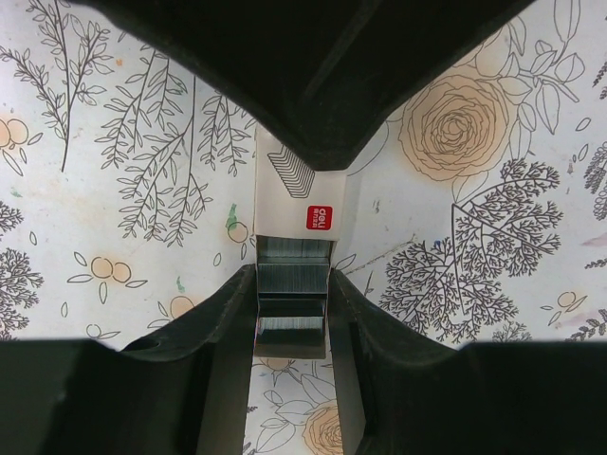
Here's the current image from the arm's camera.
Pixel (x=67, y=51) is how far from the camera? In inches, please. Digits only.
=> 4.9
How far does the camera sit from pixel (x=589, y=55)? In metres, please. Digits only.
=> 0.125
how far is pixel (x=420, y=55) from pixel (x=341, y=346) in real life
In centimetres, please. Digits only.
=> 7.6
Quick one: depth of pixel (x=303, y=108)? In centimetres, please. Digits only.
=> 8.3
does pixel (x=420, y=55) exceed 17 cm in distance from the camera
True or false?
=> False.
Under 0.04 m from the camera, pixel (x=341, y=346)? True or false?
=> False.
